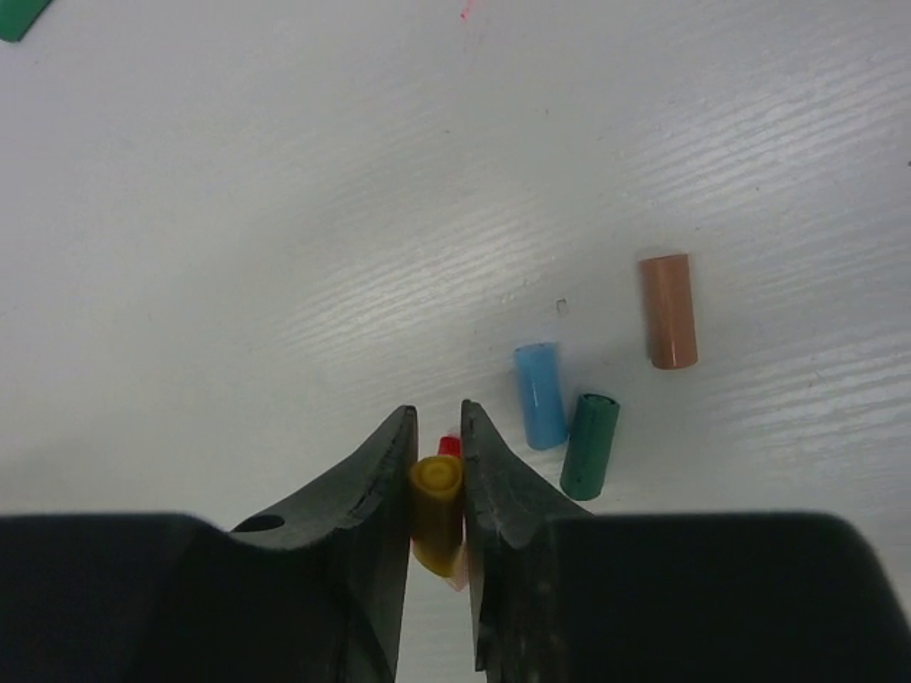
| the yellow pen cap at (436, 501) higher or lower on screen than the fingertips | lower |
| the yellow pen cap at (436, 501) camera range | 117 mm |
